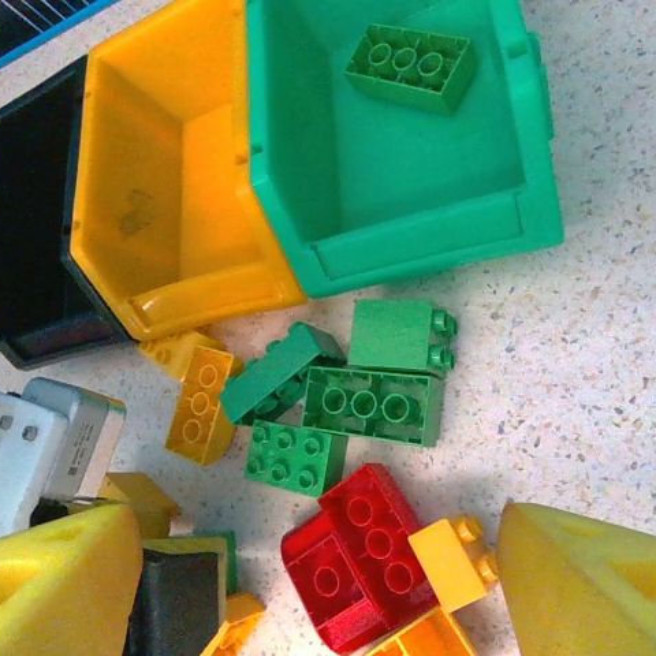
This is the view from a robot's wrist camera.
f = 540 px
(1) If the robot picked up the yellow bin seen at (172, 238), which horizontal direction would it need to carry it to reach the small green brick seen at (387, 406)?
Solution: right
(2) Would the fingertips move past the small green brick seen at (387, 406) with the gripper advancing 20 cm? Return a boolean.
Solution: True
